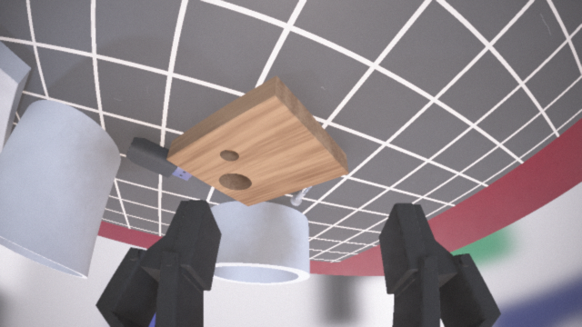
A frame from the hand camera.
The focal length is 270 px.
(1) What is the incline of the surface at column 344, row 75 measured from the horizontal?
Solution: 0 deg
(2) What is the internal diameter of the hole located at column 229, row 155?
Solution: 1.0 centimetres
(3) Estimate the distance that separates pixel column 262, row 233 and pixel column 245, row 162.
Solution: 7.2 centimetres
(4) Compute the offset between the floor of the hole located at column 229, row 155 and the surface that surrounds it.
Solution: 0.6 centimetres
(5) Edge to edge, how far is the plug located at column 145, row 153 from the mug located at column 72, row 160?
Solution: 1.1 centimetres
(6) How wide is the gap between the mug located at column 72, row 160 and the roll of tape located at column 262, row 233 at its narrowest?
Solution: 8.1 centimetres
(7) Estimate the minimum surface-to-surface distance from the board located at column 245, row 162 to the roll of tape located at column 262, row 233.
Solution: 1.7 centimetres
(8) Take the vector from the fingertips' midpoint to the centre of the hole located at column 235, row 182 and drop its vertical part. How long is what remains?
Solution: 4.6 centimetres
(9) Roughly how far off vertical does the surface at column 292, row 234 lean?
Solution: 0 deg
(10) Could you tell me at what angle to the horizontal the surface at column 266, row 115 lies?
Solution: 0 deg
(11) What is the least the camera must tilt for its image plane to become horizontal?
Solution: 55 deg
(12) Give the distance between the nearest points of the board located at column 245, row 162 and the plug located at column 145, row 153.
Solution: 0.5 centimetres
